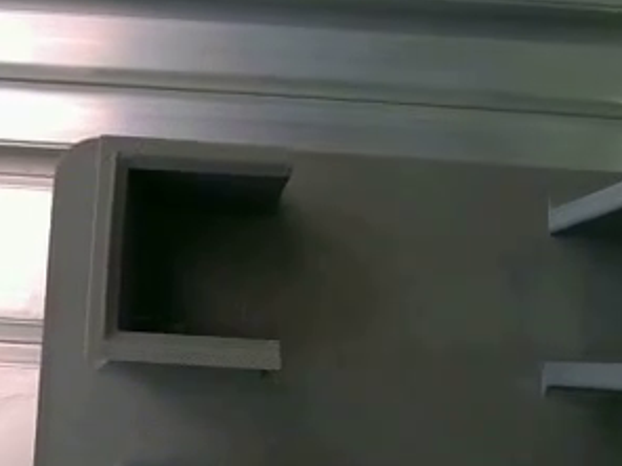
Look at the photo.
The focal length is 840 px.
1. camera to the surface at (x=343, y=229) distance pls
Around 18.4 centimeters.
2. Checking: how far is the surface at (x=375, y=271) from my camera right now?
18.3 centimeters or so.
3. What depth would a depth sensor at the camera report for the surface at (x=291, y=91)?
Estimated at 19.4 centimeters.
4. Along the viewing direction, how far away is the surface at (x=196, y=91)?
That's 19.1 centimeters.
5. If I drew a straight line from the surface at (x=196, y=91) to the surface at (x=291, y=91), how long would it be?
About 2.1 centimeters, straight-line.
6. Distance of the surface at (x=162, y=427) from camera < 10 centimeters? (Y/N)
N
